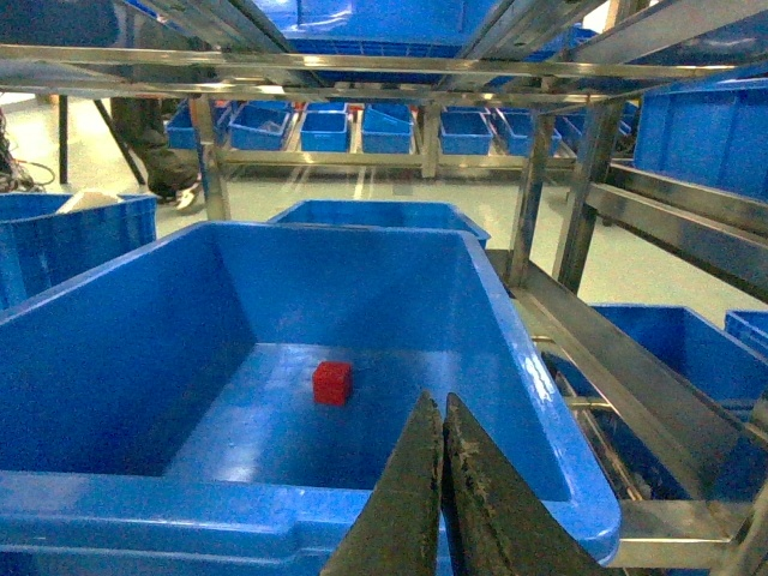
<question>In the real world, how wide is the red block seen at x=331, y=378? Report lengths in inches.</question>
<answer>I'd say 1.6 inches.</answer>
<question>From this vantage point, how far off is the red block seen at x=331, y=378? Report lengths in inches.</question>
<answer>I'd say 20.5 inches.</answer>
